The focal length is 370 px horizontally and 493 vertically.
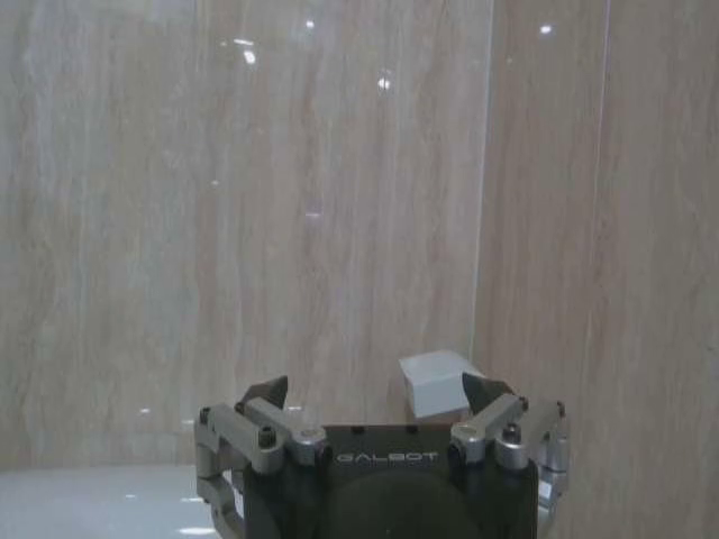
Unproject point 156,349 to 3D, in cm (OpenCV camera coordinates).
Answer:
(-27.9, 7.3, 48.9)

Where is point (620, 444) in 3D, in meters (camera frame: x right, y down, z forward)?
(0.246, 0.120, 0.350)

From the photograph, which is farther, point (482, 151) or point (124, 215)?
point (482, 151)

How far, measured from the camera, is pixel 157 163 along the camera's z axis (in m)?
0.505

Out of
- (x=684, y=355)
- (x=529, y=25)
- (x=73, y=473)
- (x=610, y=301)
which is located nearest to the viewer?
(x=684, y=355)

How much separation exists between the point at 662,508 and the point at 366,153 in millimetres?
447

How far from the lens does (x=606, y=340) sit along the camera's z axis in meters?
0.375

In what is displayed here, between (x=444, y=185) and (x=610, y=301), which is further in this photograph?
(x=444, y=185)

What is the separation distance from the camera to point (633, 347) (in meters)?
0.343

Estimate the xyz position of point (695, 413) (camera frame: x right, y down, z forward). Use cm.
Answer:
(25.9, 8.0, 28.6)

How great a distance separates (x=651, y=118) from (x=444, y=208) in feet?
0.874

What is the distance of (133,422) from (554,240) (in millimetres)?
574

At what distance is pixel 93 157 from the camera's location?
493 millimetres

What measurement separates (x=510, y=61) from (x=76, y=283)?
2.212 ft

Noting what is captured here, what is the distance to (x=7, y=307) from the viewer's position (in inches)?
18.29

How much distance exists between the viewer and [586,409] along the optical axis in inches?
15.50

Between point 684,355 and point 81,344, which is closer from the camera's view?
point 684,355

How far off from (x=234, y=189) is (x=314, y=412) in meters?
0.262

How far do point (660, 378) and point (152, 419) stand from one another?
56.8 centimetres

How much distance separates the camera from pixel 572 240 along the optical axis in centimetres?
43.0

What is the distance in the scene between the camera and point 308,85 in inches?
21.30

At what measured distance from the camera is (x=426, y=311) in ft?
1.791

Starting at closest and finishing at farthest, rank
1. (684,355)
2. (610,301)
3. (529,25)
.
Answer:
(684,355)
(610,301)
(529,25)
